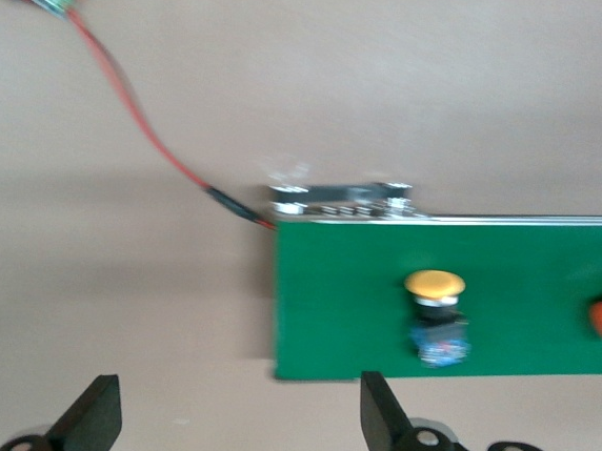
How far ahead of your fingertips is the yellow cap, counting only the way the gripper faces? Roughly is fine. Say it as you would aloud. One hundred eighty millimetres.
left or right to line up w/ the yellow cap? Right.
